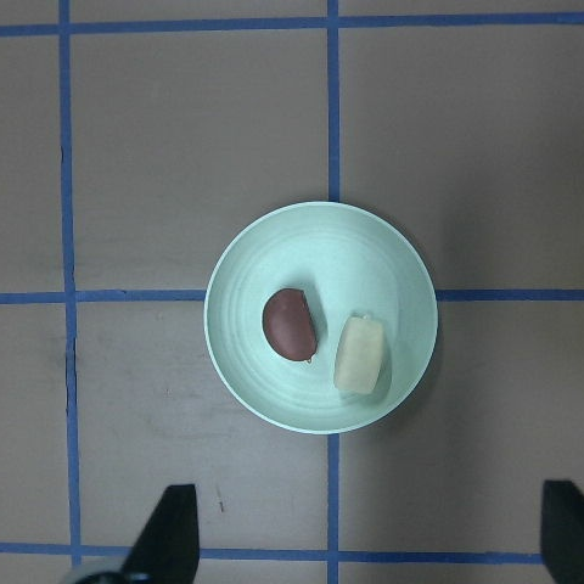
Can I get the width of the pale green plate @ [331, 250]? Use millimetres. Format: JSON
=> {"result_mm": 200}
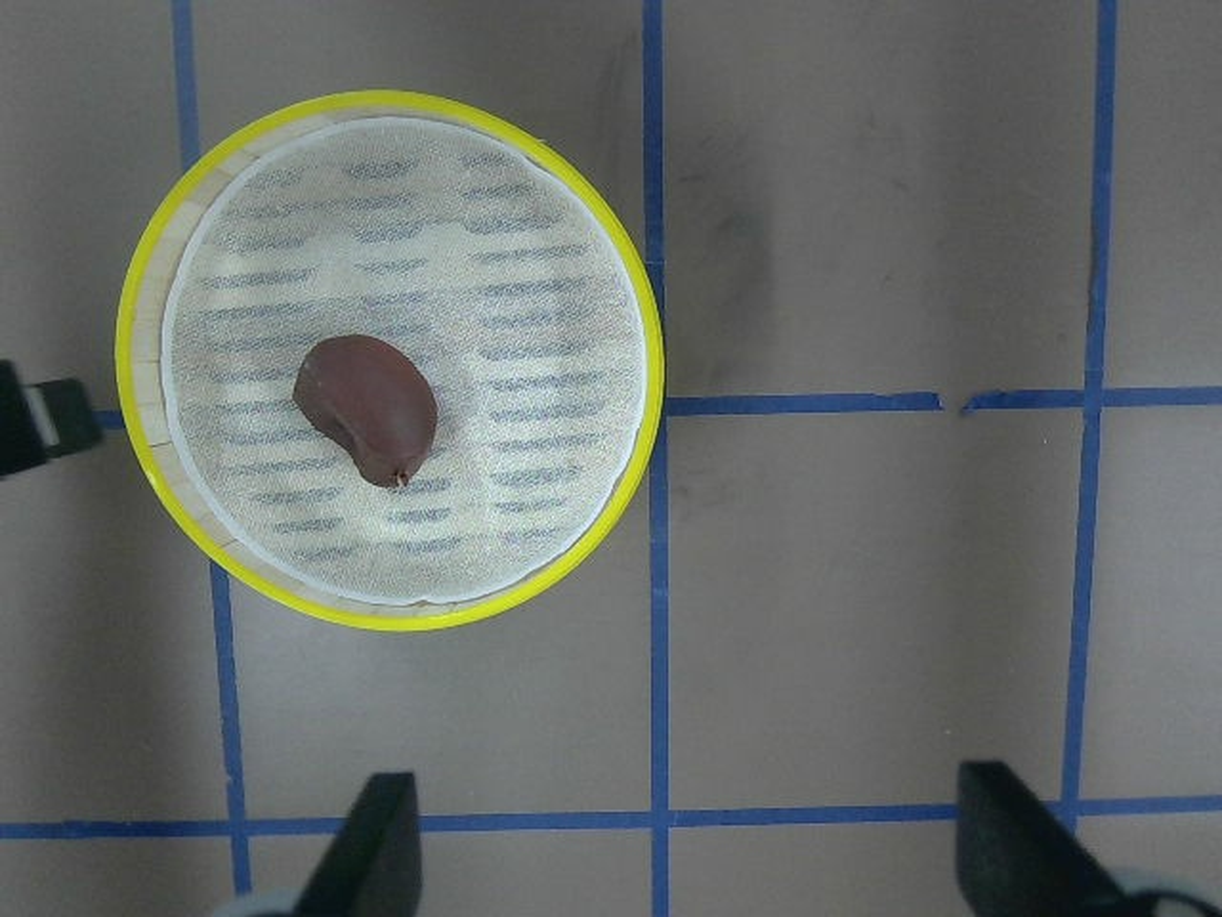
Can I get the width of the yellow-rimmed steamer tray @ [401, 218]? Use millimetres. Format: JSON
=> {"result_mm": 232}
